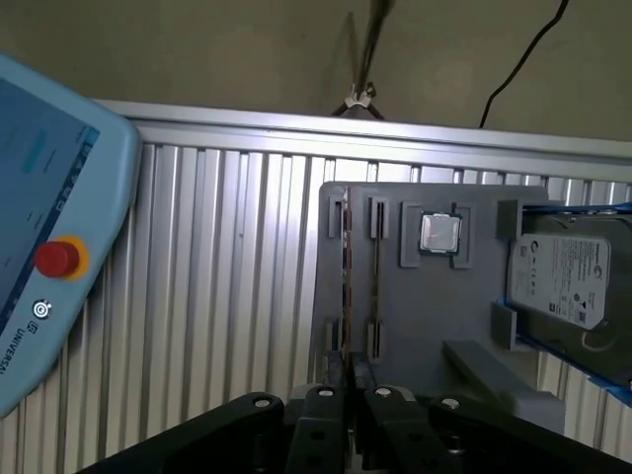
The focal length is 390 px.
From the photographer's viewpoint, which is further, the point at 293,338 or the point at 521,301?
the point at 293,338

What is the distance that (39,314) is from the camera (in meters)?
0.32

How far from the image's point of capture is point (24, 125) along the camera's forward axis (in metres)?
0.32

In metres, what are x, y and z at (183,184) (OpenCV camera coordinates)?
(-0.122, -0.052, 0.358)

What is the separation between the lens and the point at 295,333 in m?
0.36

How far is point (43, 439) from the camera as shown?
373mm

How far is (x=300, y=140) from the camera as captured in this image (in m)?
0.36

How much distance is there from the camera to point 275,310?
14.33 inches

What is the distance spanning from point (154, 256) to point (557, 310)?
33.7 cm

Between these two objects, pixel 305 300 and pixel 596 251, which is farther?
pixel 305 300

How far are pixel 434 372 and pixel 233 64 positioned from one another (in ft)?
3.15

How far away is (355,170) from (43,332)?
30.1cm

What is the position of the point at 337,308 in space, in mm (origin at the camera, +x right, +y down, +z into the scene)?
(19, 62, 358)

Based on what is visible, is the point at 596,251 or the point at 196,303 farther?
the point at 196,303

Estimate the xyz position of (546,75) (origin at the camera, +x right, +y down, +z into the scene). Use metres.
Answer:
(0.650, -0.468, 1.092)

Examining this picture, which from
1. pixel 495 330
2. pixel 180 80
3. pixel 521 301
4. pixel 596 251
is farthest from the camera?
pixel 180 80

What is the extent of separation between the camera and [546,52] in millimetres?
1098

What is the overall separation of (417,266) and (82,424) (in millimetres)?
352

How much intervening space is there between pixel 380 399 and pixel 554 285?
23.1 centimetres

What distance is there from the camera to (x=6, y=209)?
1.071 ft

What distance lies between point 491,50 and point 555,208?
1.00 m

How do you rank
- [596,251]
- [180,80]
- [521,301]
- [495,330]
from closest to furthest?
[596,251], [521,301], [495,330], [180,80]

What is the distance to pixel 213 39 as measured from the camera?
1045 millimetres
